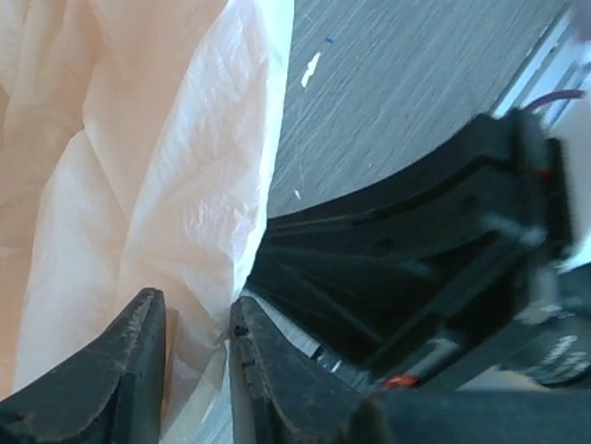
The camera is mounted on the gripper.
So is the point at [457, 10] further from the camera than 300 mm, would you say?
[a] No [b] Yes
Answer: [b]
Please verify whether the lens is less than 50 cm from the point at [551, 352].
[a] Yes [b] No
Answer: [a]
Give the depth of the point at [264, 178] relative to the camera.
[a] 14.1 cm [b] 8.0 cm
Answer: [a]
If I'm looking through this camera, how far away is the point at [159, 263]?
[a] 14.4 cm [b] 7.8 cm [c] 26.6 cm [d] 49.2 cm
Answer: [a]
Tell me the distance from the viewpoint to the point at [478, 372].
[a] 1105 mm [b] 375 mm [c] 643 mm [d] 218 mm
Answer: [d]
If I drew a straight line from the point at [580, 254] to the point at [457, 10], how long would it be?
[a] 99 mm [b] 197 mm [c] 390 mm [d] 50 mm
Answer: [c]
